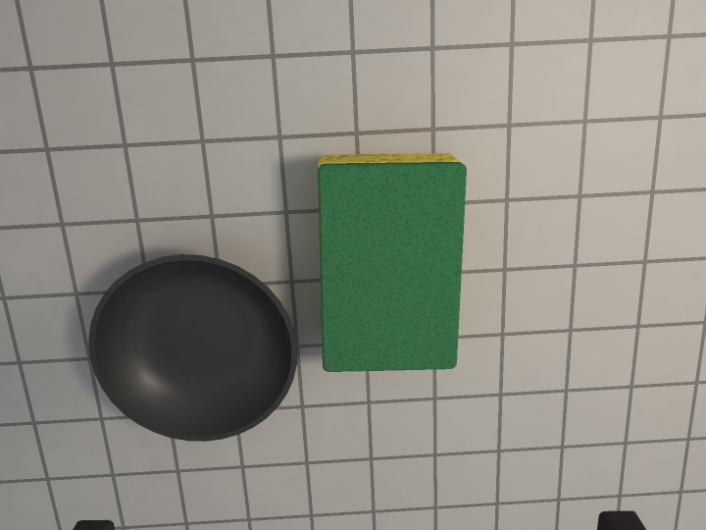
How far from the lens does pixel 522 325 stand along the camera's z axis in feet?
1.123

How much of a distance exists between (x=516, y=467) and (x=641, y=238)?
0.495 ft

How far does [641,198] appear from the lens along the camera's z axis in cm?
32.2

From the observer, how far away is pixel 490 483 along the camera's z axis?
14.76 inches

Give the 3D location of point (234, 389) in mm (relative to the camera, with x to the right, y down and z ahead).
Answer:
(-64, 67, 341)

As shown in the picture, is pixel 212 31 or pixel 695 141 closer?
pixel 212 31

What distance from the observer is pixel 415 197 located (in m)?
0.284

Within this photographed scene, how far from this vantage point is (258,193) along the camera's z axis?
314mm

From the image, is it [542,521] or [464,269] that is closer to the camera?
[464,269]

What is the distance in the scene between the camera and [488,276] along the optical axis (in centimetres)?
33.3

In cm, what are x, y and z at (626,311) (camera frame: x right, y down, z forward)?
(14.9, 2.5, 34.2)

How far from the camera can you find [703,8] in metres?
0.294

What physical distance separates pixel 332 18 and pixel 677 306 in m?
0.236

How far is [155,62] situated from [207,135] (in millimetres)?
40

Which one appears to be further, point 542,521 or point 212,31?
point 542,521

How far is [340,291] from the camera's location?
298 millimetres

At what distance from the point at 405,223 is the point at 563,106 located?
9.9cm
